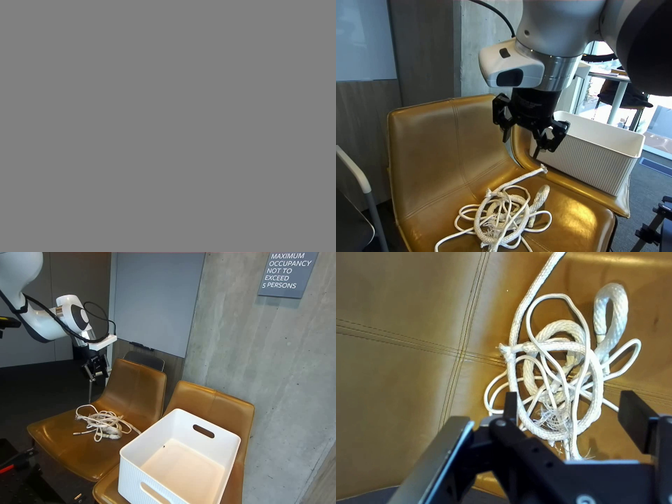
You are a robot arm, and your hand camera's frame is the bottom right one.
Need depth of the tan leather chair at pixel [388, 409] from the camera. Roughly is fine. Write numbers in words.
Answer: Thirty-three centimetres.
Could you tell me how far apart the point at [466, 335] and the tan leather chair at pixel [388, 409] really are? Roughly is fine. Write numbers in words.
Answer: Sixteen centimetres.
Does the point at [422, 443] fall at a range of less than 60 centimetres from the camera?
Answer: Yes.
